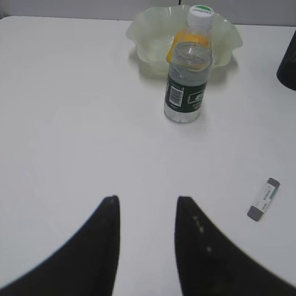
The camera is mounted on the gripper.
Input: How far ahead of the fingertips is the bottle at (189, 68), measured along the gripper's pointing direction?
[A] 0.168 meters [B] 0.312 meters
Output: [B]
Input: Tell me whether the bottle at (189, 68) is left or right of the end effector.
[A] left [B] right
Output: [B]
